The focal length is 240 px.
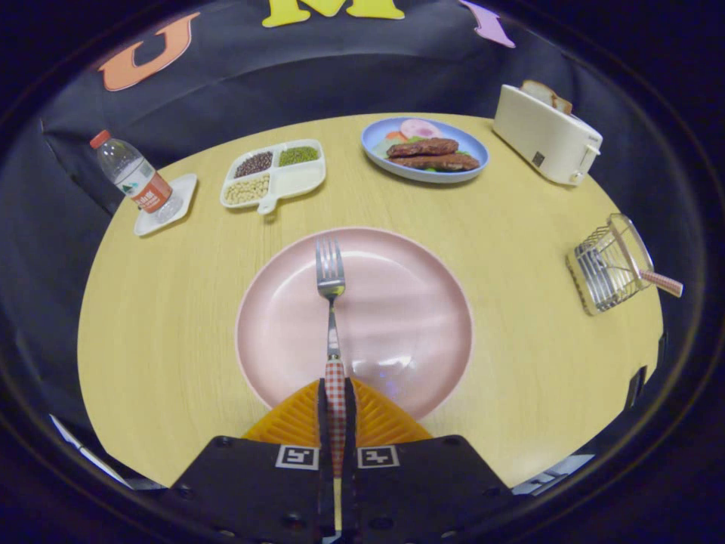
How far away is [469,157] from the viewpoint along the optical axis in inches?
11.58

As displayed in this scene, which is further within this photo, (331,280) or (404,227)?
(404,227)

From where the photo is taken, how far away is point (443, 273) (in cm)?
22.1

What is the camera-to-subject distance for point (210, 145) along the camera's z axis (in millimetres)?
475

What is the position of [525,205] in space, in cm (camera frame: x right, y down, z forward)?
(25.4, -11.8, 29.8)

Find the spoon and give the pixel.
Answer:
[662, 283]

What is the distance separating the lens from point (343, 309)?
22.5 centimetres

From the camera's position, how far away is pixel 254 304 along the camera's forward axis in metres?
0.21

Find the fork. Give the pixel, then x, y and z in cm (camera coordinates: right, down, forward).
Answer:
(331,292), at (-2.4, 1.9, 19.2)

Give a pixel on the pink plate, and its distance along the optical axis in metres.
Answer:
(422,317), 0.218 metres

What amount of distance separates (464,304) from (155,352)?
1.159 ft

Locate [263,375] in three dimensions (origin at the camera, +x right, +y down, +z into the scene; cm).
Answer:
(-8.5, 10.5, 18.2)

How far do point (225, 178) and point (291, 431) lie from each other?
16.86 inches

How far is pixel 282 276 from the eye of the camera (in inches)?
9.21

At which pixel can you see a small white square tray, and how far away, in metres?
(186,189), 0.321 metres

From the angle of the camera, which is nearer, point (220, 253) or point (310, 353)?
point (310, 353)

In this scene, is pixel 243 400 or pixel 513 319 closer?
pixel 243 400

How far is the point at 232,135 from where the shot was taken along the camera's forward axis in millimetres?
476

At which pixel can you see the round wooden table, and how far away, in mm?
(165, 332), 214 mm

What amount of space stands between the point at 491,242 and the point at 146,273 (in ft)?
1.58

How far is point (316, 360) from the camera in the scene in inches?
7.93

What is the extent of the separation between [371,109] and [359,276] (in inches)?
22.73
